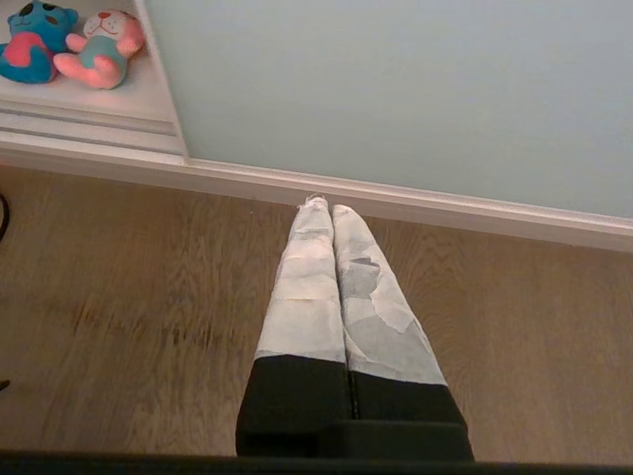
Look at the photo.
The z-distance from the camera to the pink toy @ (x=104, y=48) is 76.2 cm.
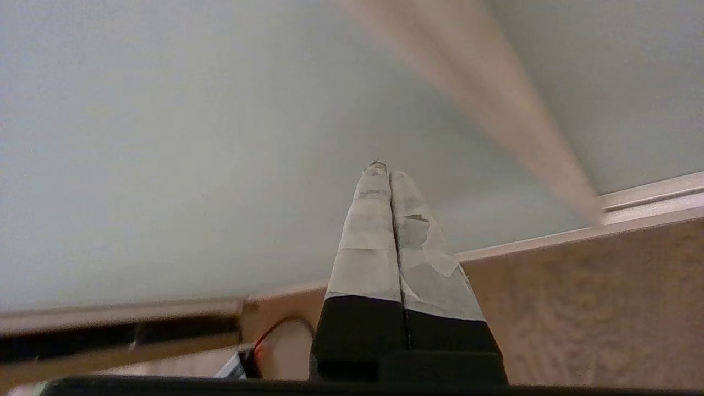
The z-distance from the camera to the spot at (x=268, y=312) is 104.9 cm.
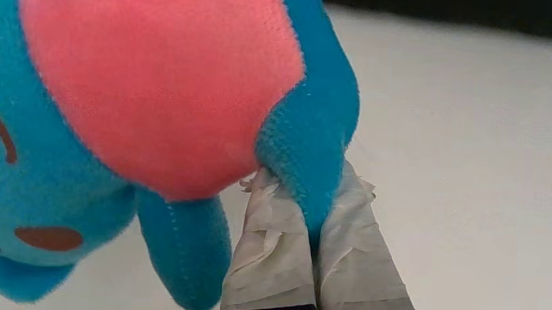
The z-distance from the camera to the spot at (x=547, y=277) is 31.3 cm.
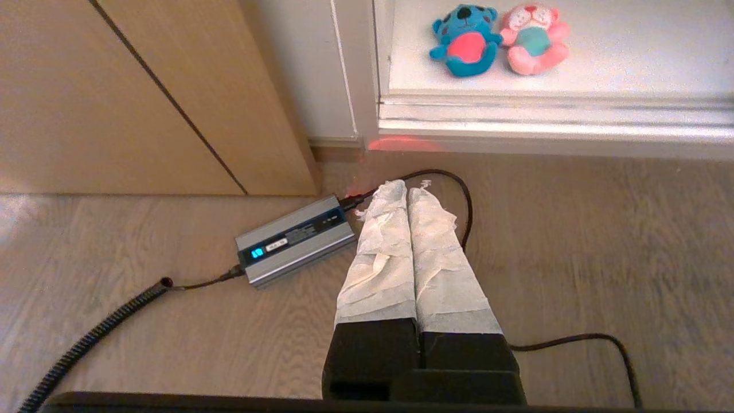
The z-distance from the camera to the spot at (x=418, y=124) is 81.8 cm.
